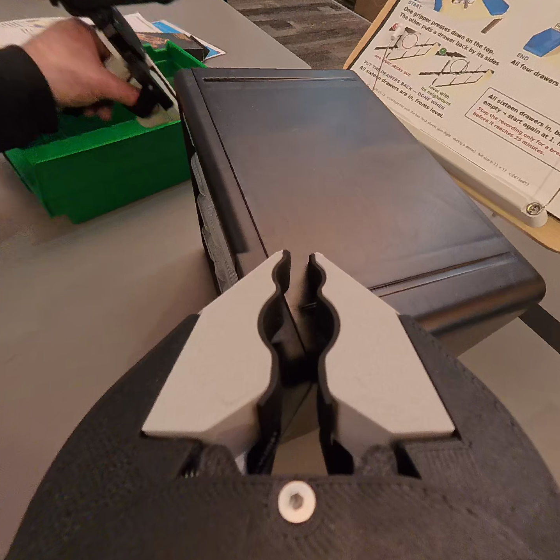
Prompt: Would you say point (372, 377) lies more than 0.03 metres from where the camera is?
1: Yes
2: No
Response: 1

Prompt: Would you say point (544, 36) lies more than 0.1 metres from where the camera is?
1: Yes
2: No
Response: 1

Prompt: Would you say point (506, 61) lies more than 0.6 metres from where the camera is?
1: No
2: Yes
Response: 1

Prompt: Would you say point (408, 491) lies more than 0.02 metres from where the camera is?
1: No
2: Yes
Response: 2

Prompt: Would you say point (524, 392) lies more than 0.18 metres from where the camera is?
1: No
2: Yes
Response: 2

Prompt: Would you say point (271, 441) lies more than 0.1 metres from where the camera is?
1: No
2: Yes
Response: 2

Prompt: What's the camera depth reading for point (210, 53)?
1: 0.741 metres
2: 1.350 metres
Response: 1

